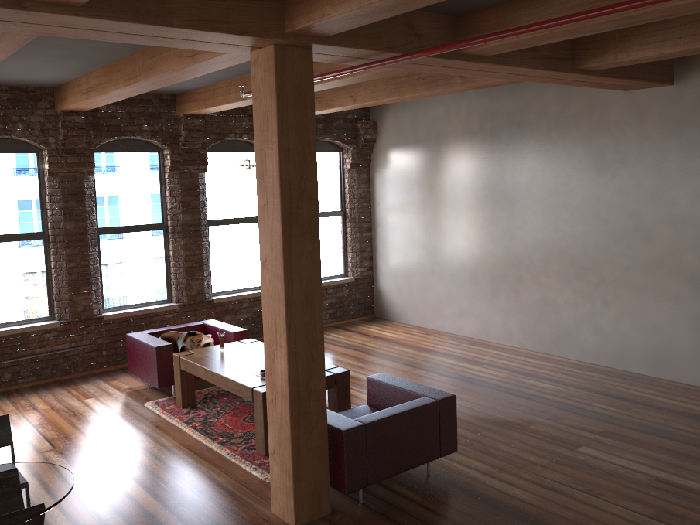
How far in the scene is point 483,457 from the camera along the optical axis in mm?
5504

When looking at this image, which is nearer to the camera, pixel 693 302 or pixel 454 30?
pixel 454 30

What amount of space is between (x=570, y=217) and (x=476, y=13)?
3897 millimetres

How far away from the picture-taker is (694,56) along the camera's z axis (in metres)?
6.68

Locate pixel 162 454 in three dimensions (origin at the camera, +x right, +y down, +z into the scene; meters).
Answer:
(-1.57, 1.60, 5.83)

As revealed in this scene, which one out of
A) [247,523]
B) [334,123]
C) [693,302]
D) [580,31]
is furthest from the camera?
[334,123]

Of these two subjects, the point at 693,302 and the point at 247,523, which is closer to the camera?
the point at 247,523

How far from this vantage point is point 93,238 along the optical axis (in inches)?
328

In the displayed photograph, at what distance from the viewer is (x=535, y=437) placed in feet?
19.3

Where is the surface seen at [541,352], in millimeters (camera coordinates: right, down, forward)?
(2394, 1117, 8554)

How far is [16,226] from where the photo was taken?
7.93 m

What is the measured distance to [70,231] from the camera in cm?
811

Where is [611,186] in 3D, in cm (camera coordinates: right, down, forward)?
(291, -84, 755)

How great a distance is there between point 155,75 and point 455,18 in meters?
2.46

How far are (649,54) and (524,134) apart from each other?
3137 mm

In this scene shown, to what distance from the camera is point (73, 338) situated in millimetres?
8236

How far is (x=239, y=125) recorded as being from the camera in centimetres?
930

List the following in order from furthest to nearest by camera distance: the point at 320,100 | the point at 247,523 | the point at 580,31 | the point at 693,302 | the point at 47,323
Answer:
1. the point at 320,100
2. the point at 47,323
3. the point at 693,302
4. the point at 247,523
5. the point at 580,31

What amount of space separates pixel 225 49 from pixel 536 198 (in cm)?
516

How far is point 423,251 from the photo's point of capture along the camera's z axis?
395 inches

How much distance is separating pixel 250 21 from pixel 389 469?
3.10 m

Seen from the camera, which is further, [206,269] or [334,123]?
[334,123]

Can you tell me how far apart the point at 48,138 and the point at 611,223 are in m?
6.44
